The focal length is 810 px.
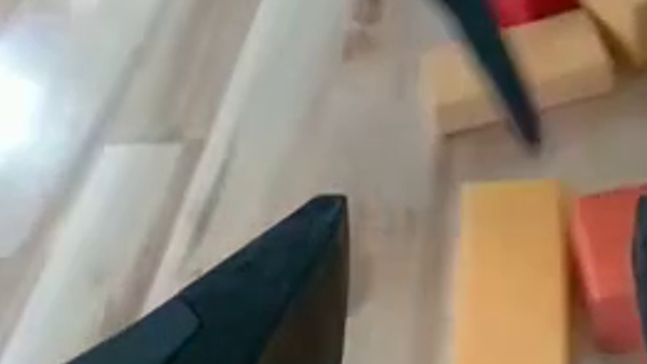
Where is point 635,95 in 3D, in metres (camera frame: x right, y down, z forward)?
(0.104, -0.029, 0.256)

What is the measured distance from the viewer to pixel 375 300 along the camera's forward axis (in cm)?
24.3

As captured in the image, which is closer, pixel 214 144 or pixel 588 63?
pixel 588 63

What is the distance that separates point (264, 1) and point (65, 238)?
0.127 metres

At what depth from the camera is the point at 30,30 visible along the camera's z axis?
15.25 inches

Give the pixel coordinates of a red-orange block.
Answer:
[618, 266]

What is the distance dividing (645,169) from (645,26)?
0.047 meters

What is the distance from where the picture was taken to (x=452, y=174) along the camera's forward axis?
0.856 feet

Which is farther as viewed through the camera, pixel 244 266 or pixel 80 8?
pixel 80 8

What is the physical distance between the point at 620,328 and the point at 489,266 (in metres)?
0.039

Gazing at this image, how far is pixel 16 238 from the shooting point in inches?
12.05

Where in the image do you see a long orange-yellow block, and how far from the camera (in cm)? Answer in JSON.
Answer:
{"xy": [514, 290], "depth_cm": 21.3}

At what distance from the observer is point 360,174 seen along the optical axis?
0.273m

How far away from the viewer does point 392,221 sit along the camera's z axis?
258 millimetres

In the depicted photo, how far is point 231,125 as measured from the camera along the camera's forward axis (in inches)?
12.13

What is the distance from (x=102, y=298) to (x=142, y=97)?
0.300ft

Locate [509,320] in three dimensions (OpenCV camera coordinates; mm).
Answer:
(49, 36, 209)

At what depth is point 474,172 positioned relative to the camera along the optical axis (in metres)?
0.259

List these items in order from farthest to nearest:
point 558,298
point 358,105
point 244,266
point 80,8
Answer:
1. point 80,8
2. point 358,105
3. point 558,298
4. point 244,266
